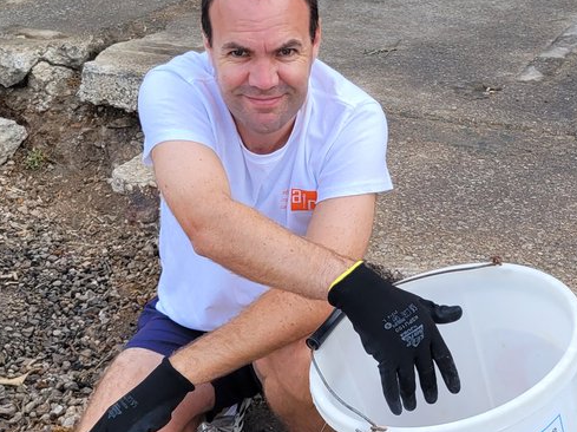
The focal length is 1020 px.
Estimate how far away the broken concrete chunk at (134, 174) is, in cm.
296.5
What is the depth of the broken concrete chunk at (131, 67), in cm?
335.7
